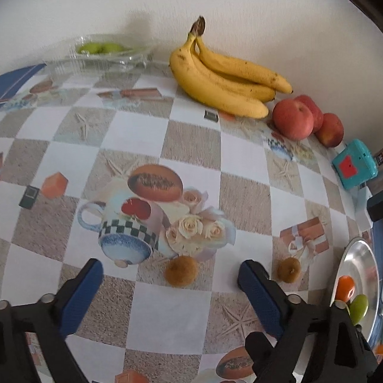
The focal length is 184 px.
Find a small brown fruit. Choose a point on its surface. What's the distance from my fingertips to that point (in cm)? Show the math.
Where the fingertips would meet: pixel (169, 256), depth: about 13.1 cm
Small brown fruit: pixel (180, 270), depth: about 13.1 cm
Forward = object depth - fingertip depth = 13.1 - 13.1 = 0.0 cm
Right of the fingertips: about 0.9 cm
Down from the fingertips: about 1.1 cm
Total distance = sqrt(forward^2 + right^2 + down^2) = sqrt(0.0^2 + 0.9^2 + 1.1^2) = 1.4 cm
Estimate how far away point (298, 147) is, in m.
0.241
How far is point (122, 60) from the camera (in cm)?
18.1
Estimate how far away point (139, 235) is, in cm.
15.4
